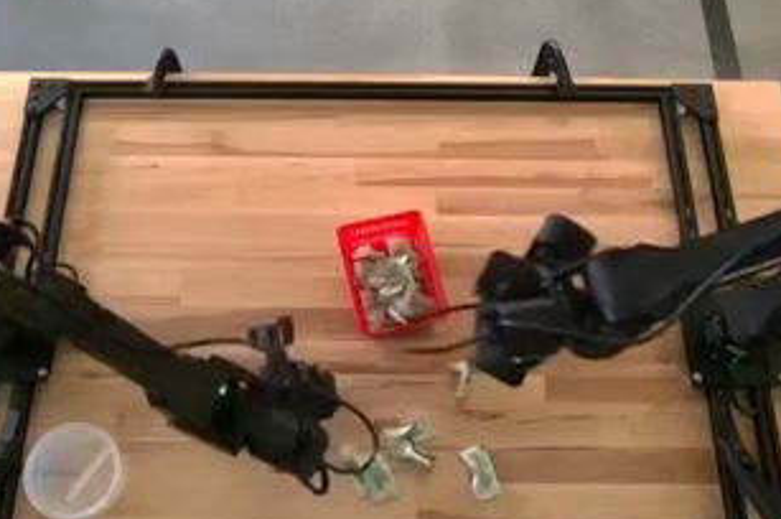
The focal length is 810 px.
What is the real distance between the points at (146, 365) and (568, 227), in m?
0.453
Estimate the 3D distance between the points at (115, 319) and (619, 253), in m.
0.447
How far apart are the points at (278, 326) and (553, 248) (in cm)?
32.0
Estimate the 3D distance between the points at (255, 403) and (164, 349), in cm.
12.1
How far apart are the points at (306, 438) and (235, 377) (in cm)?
9.4
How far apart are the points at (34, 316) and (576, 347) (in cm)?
46.8
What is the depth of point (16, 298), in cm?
91.0
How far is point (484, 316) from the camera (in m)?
0.768
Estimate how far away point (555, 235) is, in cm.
86.3
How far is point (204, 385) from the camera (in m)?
0.779
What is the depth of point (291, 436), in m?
0.792
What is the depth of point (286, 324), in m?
0.933
